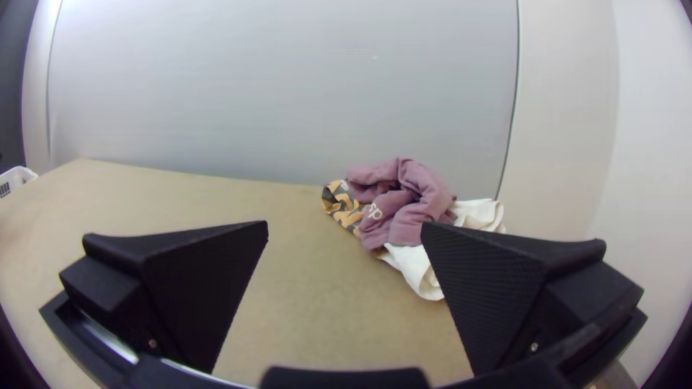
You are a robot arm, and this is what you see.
Prompt: Range to point x=437, y=246? No need to be exact.
Response: 91 mm.

Prompt: What is the depth value of point x=538, y=65? No need to be exact.
Response: Close to 585 mm.

Prompt: Depth reading at point x=353, y=85? No need to be exact.
Response: Around 578 mm.

Prompt: At what distance from the camera does point x=280, y=341 appear? No need to be exact.
Response: The depth is 178 mm.

Prompt: Could you estimate how far point x=324, y=261 is from the camera? No need to be exact.
Response: 307 mm, roughly.

Prompt: How far does point x=339, y=64 sit from point x=280, y=341? No need to be exact.
Response: My estimate is 557 mm.

